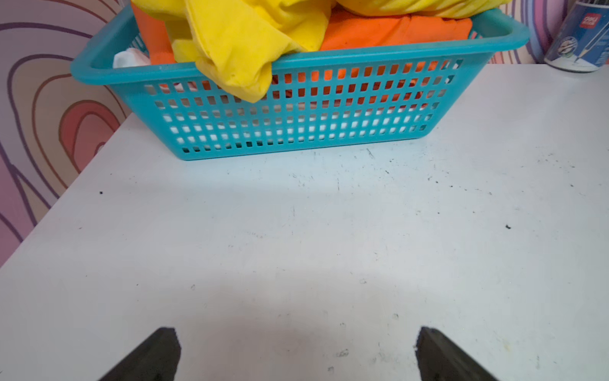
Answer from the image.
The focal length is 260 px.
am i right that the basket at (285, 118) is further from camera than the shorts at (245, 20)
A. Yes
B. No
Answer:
A. Yes
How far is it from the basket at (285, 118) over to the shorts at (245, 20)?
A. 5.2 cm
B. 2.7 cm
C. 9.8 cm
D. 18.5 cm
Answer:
C. 9.8 cm
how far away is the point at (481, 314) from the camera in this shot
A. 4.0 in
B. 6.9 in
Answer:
B. 6.9 in
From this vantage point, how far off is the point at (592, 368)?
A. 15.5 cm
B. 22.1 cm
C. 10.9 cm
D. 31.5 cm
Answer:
A. 15.5 cm
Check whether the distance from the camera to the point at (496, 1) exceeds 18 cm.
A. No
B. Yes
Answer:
B. Yes
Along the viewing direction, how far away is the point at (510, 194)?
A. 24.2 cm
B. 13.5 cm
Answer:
A. 24.2 cm
